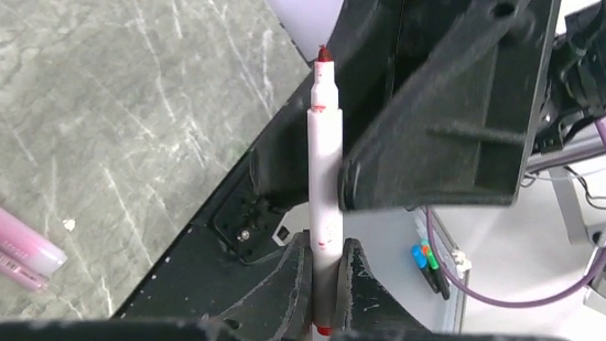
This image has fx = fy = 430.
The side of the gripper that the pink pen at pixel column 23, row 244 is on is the left.
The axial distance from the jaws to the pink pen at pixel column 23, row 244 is 2.9 in.
